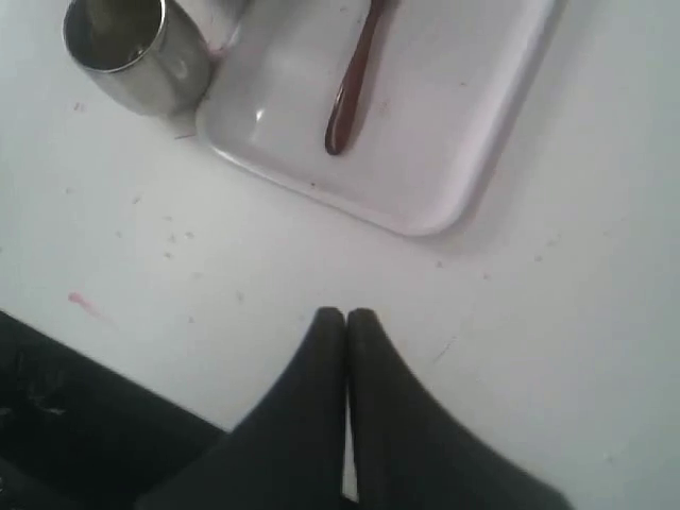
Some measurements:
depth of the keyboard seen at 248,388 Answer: Not visible
The spot at 451,357 is how far from the camera? Answer: ~0.319 meters
What's the range from the camera to the tray seen at 425,203? Answer: ~0.346 meters
